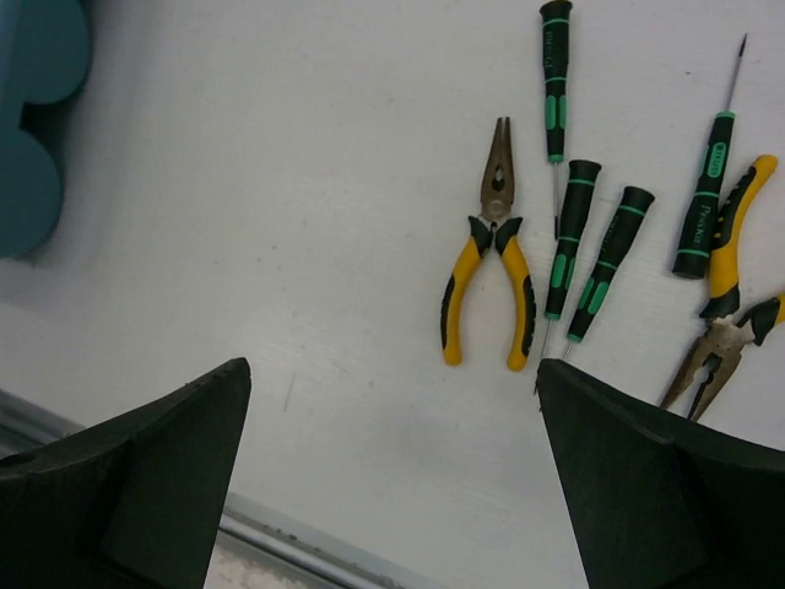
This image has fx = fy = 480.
- Seen from the wrist camera, if the gripper carried a box over to the pliers @ (497,193), which way would the gripper move, left or right?
- Right.
- If the camera wanted to lean toward the green-and-black screwdriver @ (559,17), which way would it lean, right or left?
- Right.
- Sideways bump of the pliers @ (497,193) with the gripper: trailing edge is right or left, camera view?
- Left.
- If you ran np.fliplr on the photo, which side would the green-and-black screwdriver @ (559,17) appear on, left or right?
- Left.
